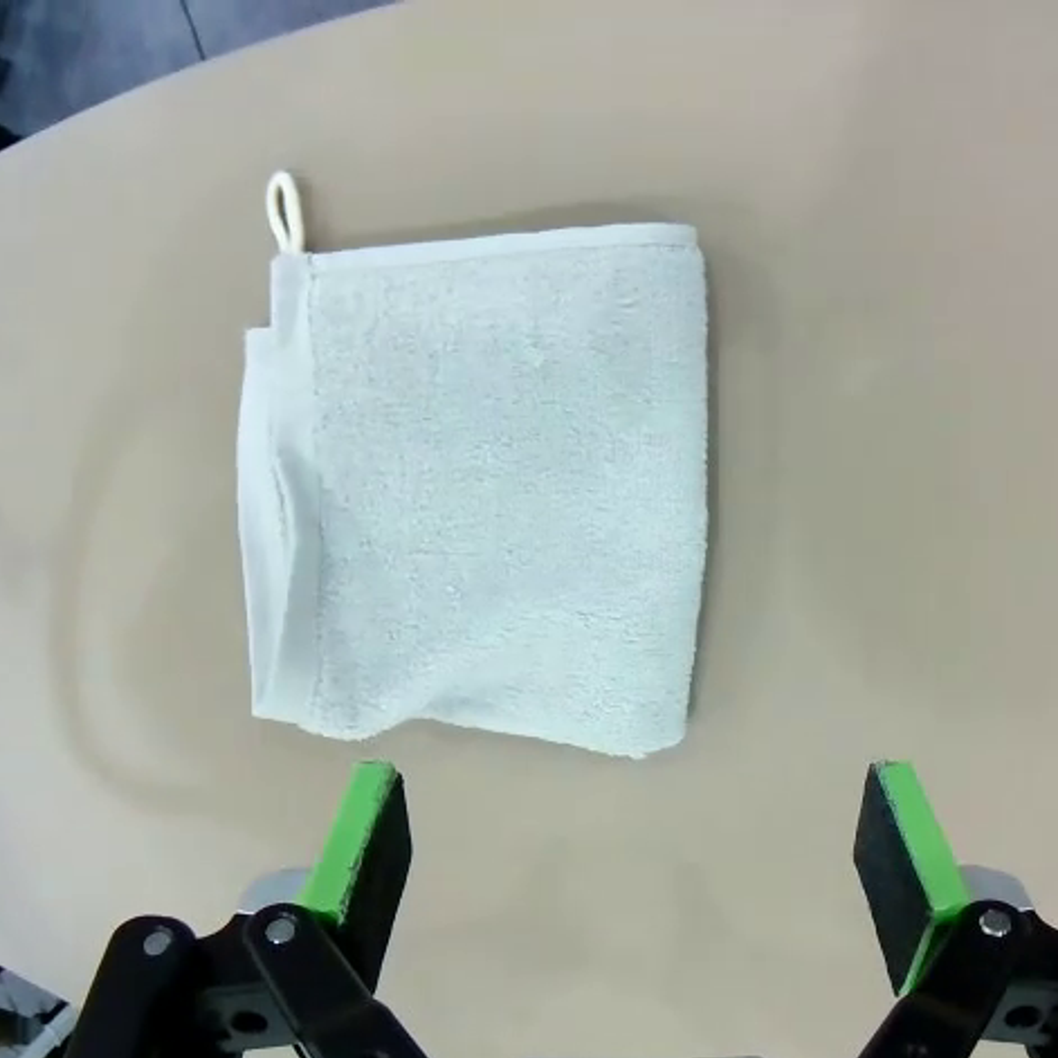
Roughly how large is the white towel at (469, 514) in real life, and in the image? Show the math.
True span ≈ 19.1 cm
Edge pixels: (456, 725), (488, 238)
Apparent span = sqrt((488 - 456)^2 + (725 - 238)^2) = 488 px
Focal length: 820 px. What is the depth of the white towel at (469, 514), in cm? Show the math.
Distance = focal length * true span / apparent span = 820 * 19.1 / 488 = 32.1 cm
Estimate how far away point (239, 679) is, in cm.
35.3
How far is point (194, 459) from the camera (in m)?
0.330
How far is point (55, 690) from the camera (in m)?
0.392
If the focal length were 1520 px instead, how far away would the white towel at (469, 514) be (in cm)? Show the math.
Distance = focal length * true span / apparent span = 1520 * 19.1 / 488 = 59.5 cm
